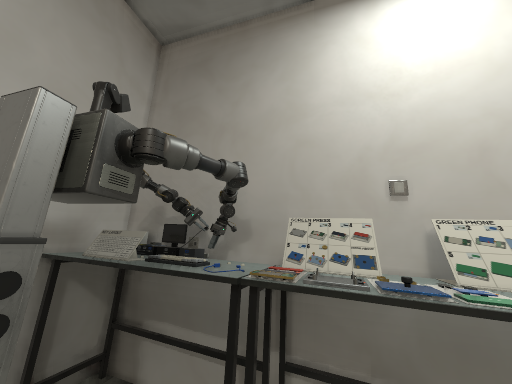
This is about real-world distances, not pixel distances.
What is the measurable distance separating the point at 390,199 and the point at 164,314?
1.556m

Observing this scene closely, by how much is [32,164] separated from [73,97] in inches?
43.29

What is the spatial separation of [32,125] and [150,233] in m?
1.151

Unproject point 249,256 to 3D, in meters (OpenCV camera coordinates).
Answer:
(-0.040, 0.399, 1.282)

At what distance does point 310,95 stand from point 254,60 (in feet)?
1.925

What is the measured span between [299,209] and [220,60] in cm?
143.4

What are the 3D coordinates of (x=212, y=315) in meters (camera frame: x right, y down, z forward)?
(-0.266, 0.756, 1.267)

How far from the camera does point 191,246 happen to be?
1265 millimetres

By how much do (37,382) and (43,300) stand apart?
1.363ft

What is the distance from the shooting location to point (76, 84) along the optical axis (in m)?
1.325

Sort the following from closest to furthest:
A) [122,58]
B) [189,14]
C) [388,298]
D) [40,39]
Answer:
[388,298], [40,39], [122,58], [189,14]

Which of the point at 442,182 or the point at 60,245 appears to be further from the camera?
the point at 60,245

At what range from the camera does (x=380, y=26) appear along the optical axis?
1371 mm

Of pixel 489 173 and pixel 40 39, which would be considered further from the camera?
pixel 40 39

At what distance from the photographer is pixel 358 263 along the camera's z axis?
91.0cm

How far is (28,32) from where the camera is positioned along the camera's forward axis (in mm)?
1113

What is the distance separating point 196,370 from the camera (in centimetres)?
122.0

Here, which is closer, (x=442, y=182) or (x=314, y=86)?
(x=442, y=182)

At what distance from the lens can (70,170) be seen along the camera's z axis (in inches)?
24.08

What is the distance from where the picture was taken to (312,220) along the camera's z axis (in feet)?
3.713

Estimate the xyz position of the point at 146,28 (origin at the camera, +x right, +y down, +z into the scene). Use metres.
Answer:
(-0.989, -1.477, 1.870)

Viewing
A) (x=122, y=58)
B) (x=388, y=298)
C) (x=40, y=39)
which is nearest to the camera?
(x=388, y=298)

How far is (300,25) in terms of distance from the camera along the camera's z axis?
1578 millimetres
